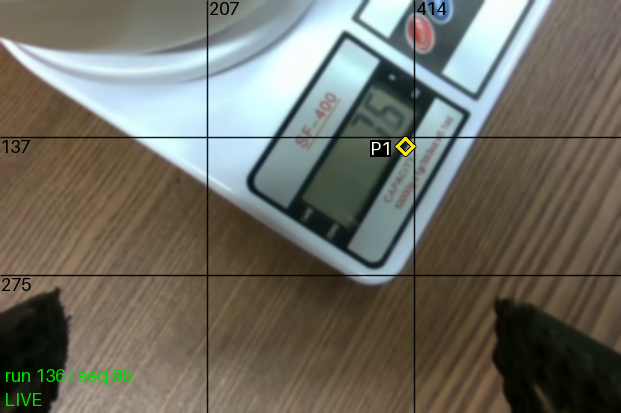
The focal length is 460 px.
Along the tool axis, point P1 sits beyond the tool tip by 0.080 m.
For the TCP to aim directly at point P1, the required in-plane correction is 0.042 m right and 0.004 m up.
